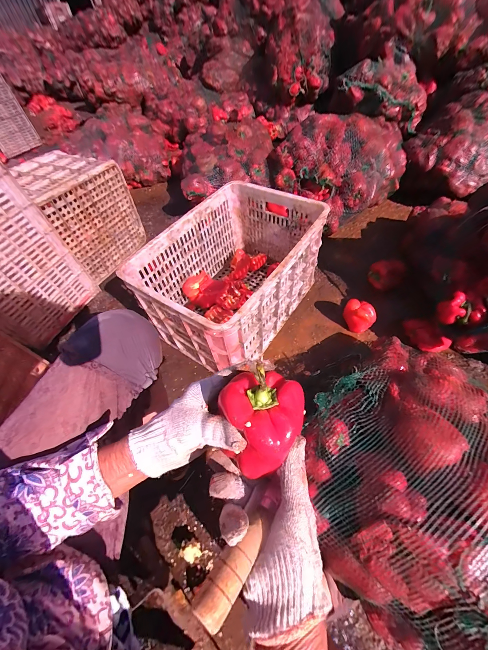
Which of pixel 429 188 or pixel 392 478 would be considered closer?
pixel 392 478

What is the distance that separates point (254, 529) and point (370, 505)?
0.944 feet

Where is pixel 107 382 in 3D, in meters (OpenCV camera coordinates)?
(-0.169, 0.072, 0.320)

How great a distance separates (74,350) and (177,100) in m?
1.88

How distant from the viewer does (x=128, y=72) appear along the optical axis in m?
1.45

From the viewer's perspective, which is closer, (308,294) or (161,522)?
(161,522)

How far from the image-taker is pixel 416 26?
46.41 inches

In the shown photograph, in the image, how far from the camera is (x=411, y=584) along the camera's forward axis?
1.172 feet

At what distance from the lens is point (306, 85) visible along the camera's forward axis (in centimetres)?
148.6

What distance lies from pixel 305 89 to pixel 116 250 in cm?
146.0

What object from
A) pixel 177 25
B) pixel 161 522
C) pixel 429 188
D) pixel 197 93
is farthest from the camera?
pixel 177 25

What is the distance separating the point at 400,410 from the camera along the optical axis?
1.596 feet

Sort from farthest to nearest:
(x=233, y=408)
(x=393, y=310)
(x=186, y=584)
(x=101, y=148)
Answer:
(x=101, y=148) → (x=393, y=310) → (x=186, y=584) → (x=233, y=408)

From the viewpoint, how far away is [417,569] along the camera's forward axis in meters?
0.36

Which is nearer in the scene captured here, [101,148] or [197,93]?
[101,148]

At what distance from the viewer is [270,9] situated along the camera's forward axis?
4.766ft

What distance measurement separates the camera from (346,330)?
32.20 inches

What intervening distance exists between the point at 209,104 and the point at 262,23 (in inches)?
22.80

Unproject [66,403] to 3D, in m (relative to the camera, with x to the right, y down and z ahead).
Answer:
(-0.205, 0.091, 0.299)

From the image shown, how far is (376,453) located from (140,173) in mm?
1568

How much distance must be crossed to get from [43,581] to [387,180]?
1371 mm

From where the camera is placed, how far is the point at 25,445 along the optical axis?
0.937 feet

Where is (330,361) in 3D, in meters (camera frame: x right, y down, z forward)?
(0.242, 0.103, 0.729)
